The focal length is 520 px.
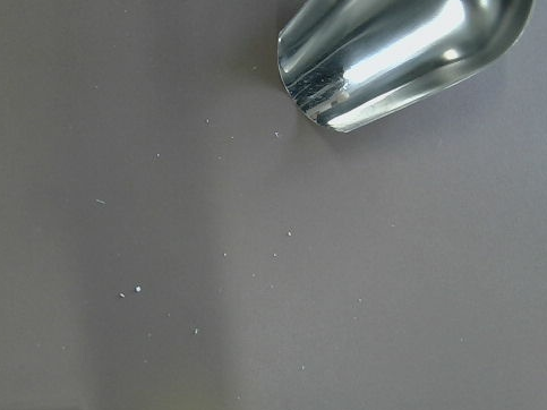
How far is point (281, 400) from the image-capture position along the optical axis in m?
0.345

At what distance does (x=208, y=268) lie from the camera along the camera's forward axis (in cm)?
33.6

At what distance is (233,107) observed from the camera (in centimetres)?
32.3

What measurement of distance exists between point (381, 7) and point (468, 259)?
164mm

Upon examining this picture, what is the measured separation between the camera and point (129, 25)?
319 mm

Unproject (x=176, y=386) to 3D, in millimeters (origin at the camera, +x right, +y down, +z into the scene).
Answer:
(-63, 117, 346)

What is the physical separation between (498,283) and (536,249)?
0.032m

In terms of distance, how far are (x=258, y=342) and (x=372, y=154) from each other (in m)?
0.140

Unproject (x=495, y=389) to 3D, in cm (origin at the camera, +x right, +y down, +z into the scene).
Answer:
(14.3, 11.8, 34.1)

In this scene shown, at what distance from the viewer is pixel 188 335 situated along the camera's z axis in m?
0.341

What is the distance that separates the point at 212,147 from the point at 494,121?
0.576 feet

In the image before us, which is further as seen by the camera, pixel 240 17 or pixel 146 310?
pixel 146 310

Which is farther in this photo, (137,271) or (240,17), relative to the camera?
(137,271)

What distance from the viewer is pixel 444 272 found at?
332mm

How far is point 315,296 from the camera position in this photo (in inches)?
13.23

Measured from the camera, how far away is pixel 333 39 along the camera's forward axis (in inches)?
11.71

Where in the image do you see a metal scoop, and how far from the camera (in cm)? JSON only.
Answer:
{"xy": [409, 17], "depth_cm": 29.0}
